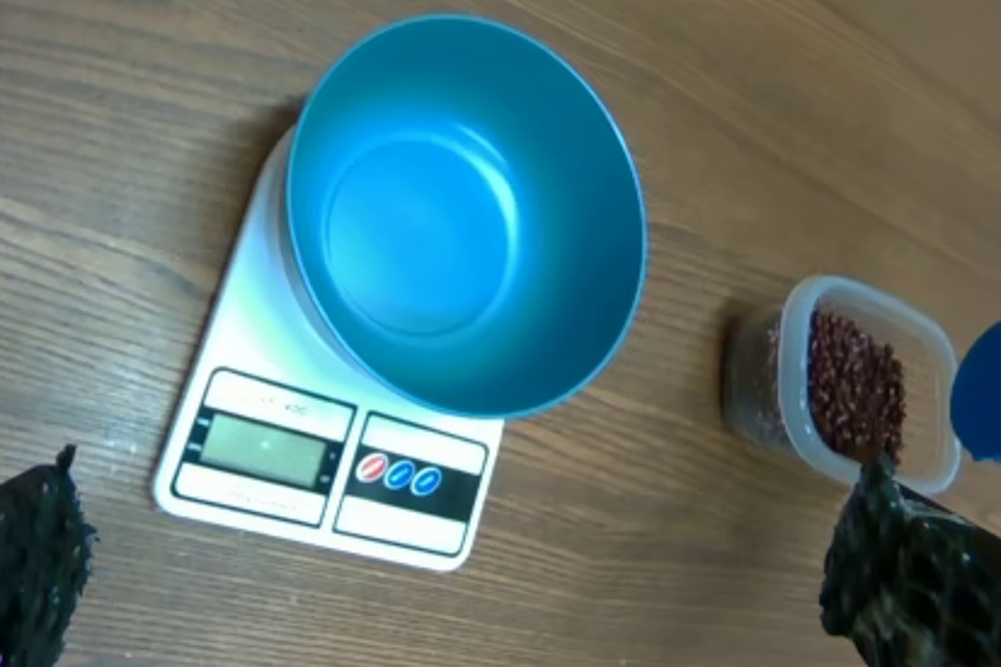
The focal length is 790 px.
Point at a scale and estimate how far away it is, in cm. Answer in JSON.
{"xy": [311, 462], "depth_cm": 34.8}
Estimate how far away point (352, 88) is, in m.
0.330
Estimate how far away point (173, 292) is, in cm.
35.0
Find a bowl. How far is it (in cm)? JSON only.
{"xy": [466, 219], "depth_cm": 38.8}
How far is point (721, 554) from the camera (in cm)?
47.9
